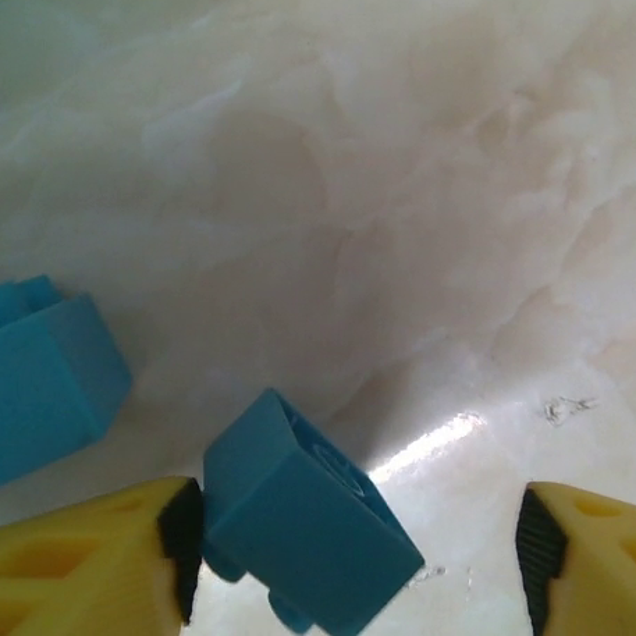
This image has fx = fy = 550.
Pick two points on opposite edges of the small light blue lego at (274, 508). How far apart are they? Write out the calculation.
Physical size ≈ 4.3 cm
Opposite edges: (208, 447), (382, 608)
Apparent size = √((382 - 208)² + (608 - 447)²) = 237 px
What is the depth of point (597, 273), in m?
0.129
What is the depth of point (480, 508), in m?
0.129
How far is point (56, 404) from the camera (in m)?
0.071
